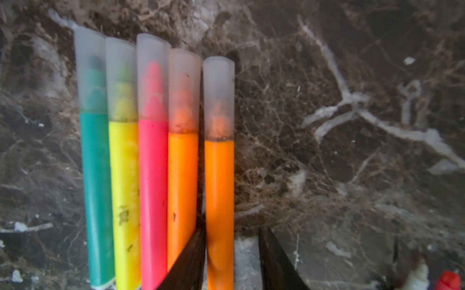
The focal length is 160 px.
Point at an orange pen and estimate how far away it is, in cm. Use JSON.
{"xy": [184, 63], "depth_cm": 7.5}
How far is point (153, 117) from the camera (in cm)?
8.1
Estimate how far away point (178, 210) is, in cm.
8.5
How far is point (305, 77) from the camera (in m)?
0.083
